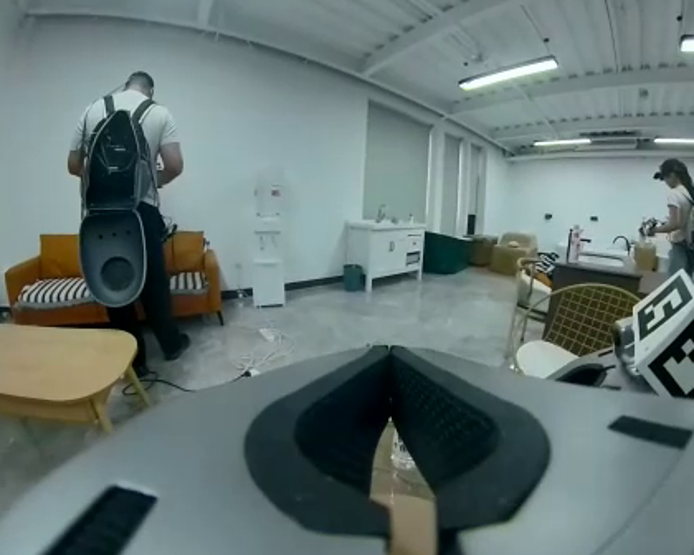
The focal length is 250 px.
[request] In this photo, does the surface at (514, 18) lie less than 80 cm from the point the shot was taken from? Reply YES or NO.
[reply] NO
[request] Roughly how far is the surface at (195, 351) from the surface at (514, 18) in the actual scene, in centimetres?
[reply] The distance is about 382.5 cm.
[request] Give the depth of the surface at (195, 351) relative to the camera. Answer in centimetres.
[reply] About 168.4 cm from the camera.
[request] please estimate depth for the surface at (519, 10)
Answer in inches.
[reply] I'd estimate 40.9 in.
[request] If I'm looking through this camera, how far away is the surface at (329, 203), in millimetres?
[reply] Somewhere near 2934 mm.
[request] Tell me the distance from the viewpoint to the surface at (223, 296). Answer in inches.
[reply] I'd say 102.4 in.
